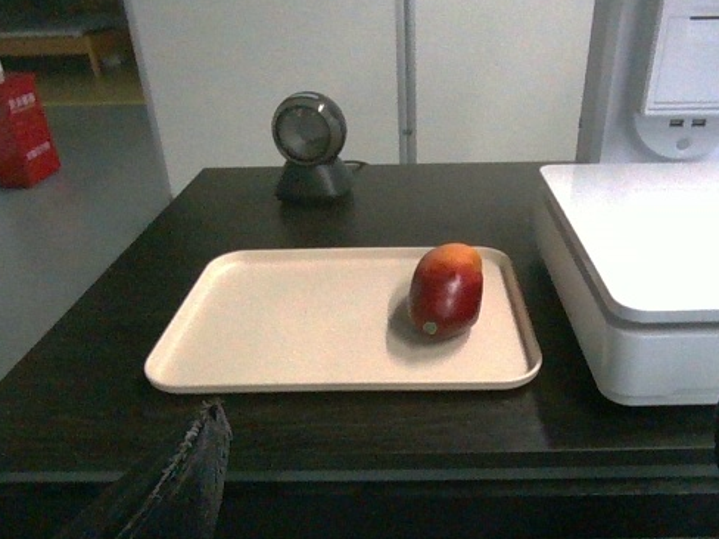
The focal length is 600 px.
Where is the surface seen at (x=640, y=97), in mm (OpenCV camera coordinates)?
(292, -180, 600)

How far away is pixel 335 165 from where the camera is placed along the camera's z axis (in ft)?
2.536

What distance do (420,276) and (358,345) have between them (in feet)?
0.246

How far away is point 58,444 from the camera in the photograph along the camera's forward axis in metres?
0.410

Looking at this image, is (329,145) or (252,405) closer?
(252,405)

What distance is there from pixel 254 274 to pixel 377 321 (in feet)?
0.517

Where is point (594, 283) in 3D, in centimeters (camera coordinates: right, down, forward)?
(16.0, 0.9, 39.2)

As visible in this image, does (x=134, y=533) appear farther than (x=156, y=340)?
No

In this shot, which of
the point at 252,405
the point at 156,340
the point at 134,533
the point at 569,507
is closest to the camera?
the point at 134,533

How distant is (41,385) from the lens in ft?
1.535

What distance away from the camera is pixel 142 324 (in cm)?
53.5

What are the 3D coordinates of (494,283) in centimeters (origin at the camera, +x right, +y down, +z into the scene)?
(12.7, 1.3, 54.8)

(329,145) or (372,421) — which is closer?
(372,421)

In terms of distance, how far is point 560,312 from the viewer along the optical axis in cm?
49.5

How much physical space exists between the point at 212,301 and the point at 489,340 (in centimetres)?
25.7

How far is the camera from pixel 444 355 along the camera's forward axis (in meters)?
0.457

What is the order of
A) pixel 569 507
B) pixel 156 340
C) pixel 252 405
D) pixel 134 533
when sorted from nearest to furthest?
pixel 134 533, pixel 569 507, pixel 252 405, pixel 156 340

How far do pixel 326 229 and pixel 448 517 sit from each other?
39.9cm

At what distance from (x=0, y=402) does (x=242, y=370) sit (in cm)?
17.3

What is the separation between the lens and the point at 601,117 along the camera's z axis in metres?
0.647

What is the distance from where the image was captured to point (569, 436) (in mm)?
371

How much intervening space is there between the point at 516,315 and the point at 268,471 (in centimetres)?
24.1

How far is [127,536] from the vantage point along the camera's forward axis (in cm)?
7.2
